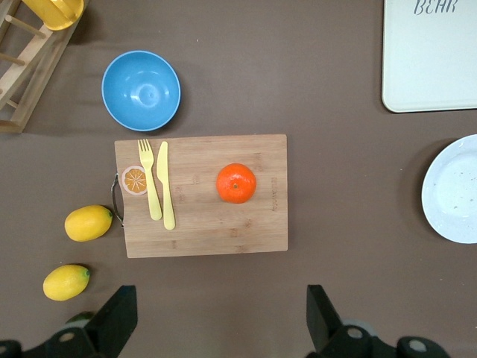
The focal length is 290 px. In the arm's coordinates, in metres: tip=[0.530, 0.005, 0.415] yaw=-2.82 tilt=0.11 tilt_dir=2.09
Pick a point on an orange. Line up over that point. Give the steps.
Orange: at (235, 183)
Spot straight below the gripper: (230, 178)
Offset right in the image ≈ 0.009 m
Offset up in the image ≈ -0.008 m
Image right, in the arm's axes = (cos(yaw), sin(yaw)) = (cos(-2.82), sin(-2.82)) = (-0.949, -0.316)
Image up, in the arm's axes = (-sin(yaw), cos(yaw)) = (0.316, -0.949)
Move = offset right · image right + offset up · image up = 0.009 · (-0.949, -0.316) + (-0.008) · (0.316, -0.949) = (-0.011, 0.005) m
Target = tip + move = (0.530, 0.005) + (-0.011, 0.005) = (0.519, 0.010) m
Length of the move = √((-0.011)² + 0.005²) = 0.012 m
Lined up before the move (within 0.02 m)? 0.012 < 0.02, so yes
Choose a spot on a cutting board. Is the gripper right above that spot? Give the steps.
Cutting board: at (212, 227)
Spot straight below the gripper: (230, 178)
Offset right in the image ≈ -0.039 m
Offset up in the image ≈ -0.108 m
Image right, in the arm's axes = (cos(yaw), sin(yaw)) = (cos(-2.82), sin(-2.82)) = (-0.949, -0.316)
Image up, in the arm's axes = (-sin(yaw), cos(yaw)) = (0.316, -0.949)
Move = offset right · image right + offset up · image up = -0.039 · (-0.949, -0.316) + (-0.108) · (0.316, -0.949) = (0.003, 0.115) m
Target = tip + move = (0.530, 0.005) + (0.003, 0.115) = (0.533, 0.120) m
Length of the move = √(0.003² + 0.115²) = 0.115 m
Lined up (within 0.02 m)? 0.115 ≥ 0.02, so no
